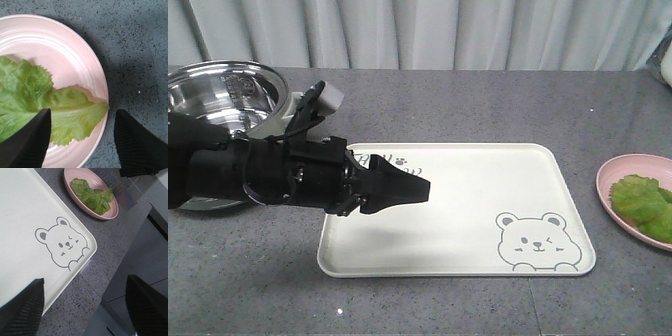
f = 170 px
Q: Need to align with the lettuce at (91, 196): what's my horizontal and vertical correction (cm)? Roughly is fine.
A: Right: 3 centimetres, up: 2 centimetres.
